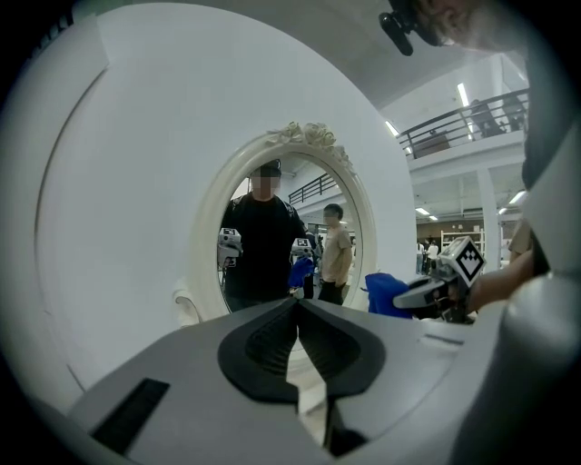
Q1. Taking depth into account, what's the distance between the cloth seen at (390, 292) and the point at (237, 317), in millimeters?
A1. Approx. 273 millimeters.

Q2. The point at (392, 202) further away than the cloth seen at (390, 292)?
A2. Yep.

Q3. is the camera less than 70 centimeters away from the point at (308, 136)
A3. Yep.

